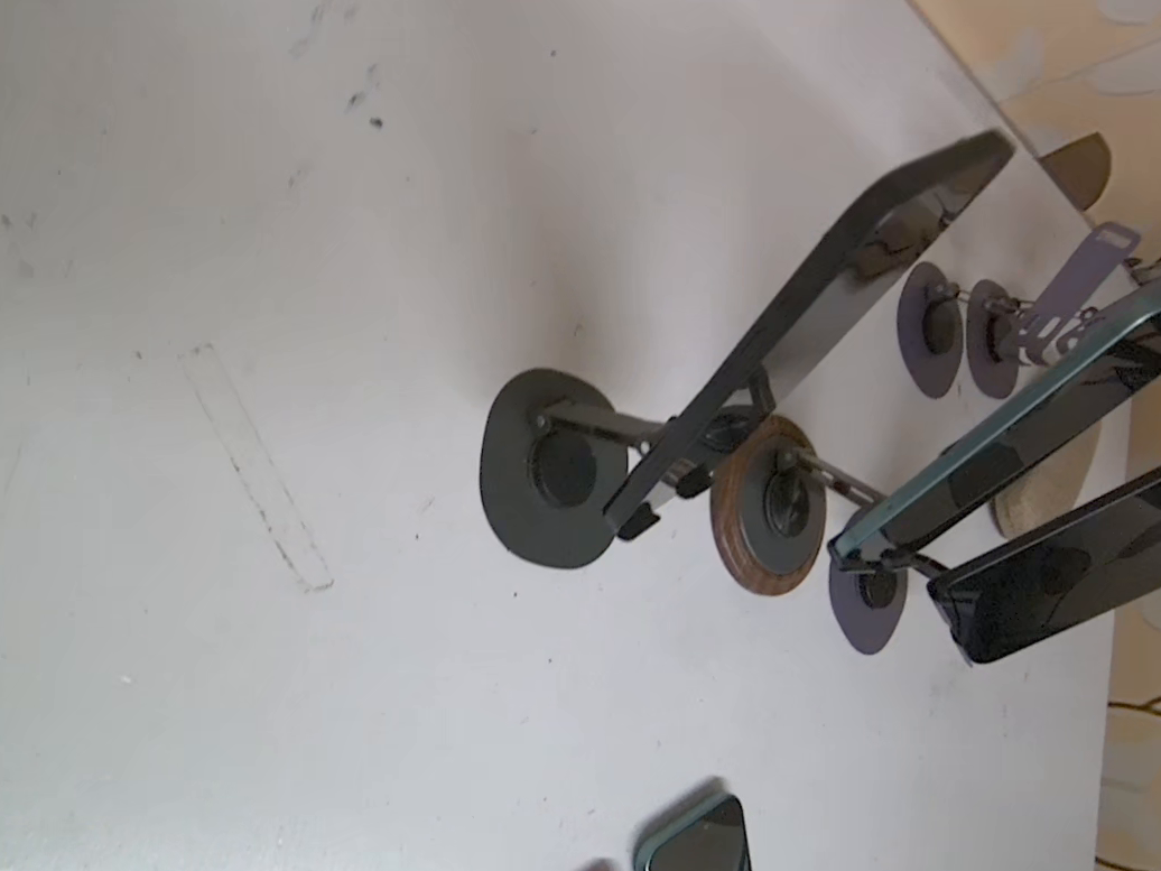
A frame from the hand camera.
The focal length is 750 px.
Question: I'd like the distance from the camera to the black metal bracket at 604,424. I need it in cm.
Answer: 29.5 cm

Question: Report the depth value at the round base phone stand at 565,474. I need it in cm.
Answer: 32.8 cm

